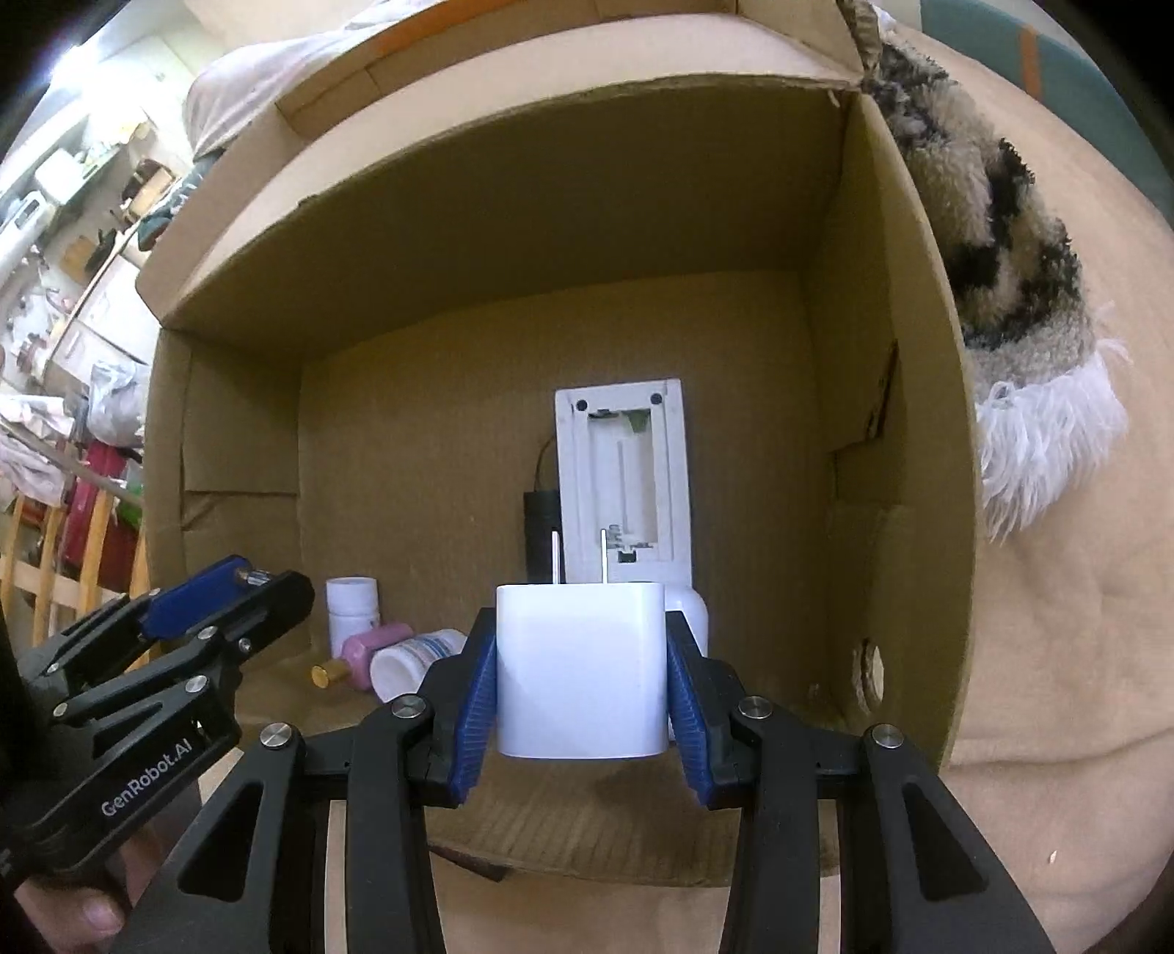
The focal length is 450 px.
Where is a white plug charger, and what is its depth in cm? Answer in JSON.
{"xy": [580, 650], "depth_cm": 9.6}
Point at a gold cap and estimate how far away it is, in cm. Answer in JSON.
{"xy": [332, 671], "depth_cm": 15.6}
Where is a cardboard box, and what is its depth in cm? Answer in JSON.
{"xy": [687, 197], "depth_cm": 11.1}
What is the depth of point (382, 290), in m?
0.158
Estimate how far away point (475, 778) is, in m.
0.072
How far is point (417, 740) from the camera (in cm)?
6.9
